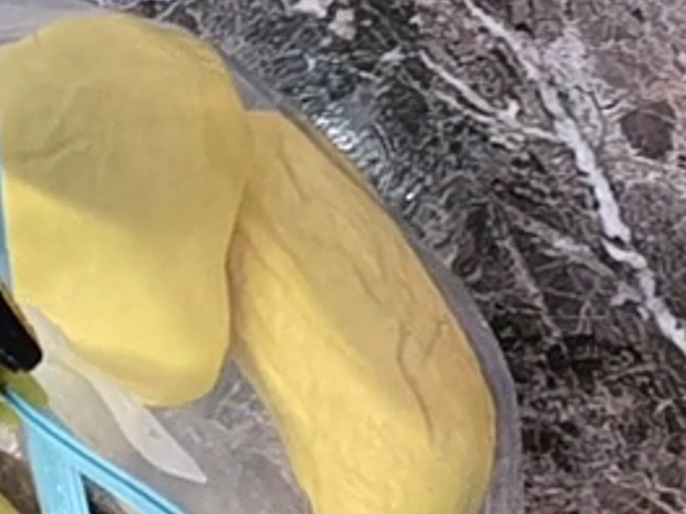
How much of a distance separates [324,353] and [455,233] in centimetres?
7.1

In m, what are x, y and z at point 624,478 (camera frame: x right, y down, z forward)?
(0.071, 0.056, 0.213)

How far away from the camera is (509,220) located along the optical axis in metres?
0.238

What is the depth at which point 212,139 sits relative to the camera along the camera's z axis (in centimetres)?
19.2

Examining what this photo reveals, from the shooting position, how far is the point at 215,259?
0.188 metres

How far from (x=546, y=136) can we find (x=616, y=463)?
0.089 metres

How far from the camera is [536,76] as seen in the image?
0.809 ft

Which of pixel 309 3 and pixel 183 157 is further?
pixel 309 3

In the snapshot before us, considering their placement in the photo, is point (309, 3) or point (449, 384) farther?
point (309, 3)

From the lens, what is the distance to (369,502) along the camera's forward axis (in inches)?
6.98

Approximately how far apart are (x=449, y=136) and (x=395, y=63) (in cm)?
2.9

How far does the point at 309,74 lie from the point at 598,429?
0.433 feet

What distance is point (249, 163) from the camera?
0.646 feet

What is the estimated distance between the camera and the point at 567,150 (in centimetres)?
23.9

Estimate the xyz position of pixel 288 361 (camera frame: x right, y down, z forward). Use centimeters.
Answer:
(-1.1, 2.2, 18.6)

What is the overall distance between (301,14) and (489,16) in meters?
0.059

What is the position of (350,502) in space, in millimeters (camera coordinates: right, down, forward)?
(2, 50, 179)

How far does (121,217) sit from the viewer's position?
0.181 m

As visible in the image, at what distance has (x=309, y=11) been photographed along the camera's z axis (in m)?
0.271

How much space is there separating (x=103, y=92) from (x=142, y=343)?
5.4 cm
